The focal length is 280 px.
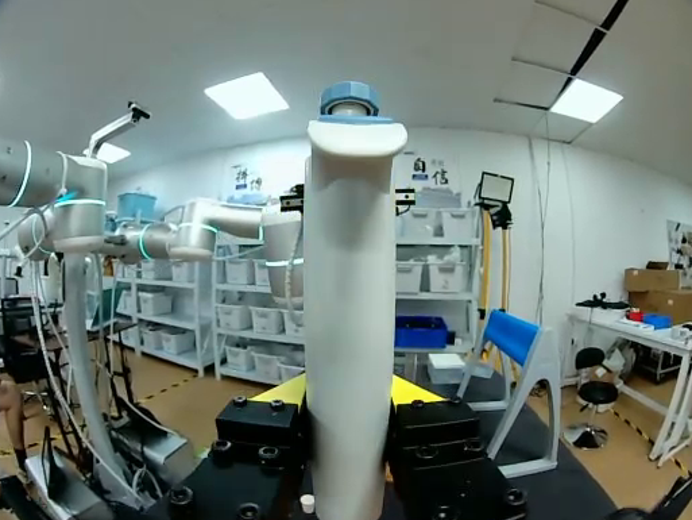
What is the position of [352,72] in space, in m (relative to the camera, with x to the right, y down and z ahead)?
(0.047, -1.471, 1.884)

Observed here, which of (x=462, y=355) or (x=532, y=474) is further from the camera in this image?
(x=462, y=355)

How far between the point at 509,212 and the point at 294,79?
203.4 centimetres

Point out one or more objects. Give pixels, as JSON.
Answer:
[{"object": "blue push-button", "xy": [351, 95]}]

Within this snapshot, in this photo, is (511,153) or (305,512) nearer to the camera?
(305,512)

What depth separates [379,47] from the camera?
1.572 meters

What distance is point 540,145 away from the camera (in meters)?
2.434

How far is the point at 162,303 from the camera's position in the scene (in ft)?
9.400

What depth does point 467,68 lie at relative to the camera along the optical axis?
5.420ft

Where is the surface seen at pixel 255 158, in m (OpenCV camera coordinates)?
(-1.056, -1.191, 3.078)

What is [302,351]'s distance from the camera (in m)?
2.580

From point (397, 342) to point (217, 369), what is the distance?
178.6 cm

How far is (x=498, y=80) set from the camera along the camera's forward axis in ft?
5.577

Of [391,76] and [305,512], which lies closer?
[305,512]

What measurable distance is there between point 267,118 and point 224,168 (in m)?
0.950

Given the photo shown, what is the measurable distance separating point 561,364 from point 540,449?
9.148 ft

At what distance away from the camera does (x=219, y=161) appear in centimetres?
319.0

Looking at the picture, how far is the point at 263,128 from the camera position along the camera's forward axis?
2.813 m
